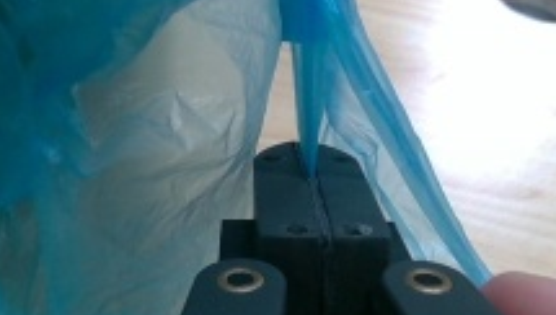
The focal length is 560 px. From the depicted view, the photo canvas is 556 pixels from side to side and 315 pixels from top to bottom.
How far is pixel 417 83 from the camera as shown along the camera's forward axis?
0.911 ft

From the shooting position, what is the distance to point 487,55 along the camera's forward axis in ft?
0.978

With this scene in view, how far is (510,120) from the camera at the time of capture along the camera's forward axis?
26.3 centimetres

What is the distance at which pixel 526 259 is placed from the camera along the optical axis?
0.210 metres

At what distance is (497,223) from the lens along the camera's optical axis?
0.221 meters

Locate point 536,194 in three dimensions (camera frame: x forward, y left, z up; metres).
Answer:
(0.232, -0.105, -0.015)

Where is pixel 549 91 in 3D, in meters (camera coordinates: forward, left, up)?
(0.281, -0.133, 0.032)

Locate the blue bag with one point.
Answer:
(303, 42)

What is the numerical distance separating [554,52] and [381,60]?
0.097 metres

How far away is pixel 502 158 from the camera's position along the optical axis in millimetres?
245

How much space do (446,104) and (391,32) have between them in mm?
61

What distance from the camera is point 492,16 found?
325 mm

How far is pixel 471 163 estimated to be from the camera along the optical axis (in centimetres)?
24.2
